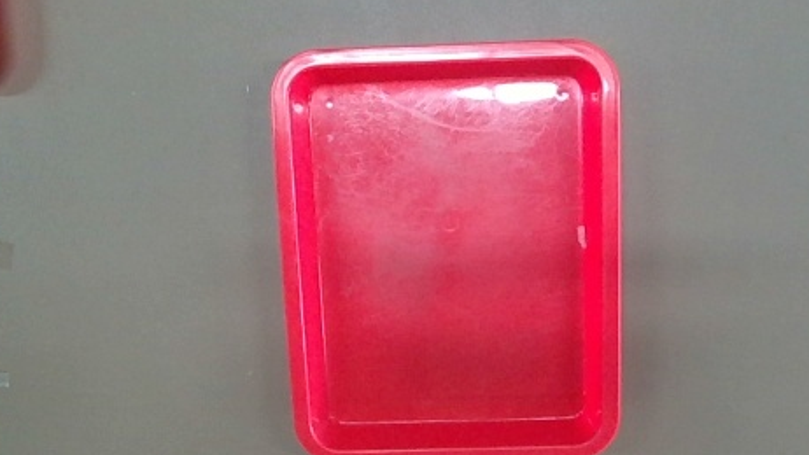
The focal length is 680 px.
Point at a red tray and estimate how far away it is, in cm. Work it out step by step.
Location: (452, 223)
Endpoints: (283, 261), (618, 247)
Span in pixels = sqrt((618 - 283)**2 + (261 - 247)**2) = 335 px
Actual span ~ 26.6 cm
Distance from the camera = focal length * actual span / span in pixels = 680 * 26.6 / 335 = 54.0 cm
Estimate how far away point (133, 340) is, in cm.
58.0
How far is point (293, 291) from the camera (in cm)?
54.0
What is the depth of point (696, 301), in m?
0.563
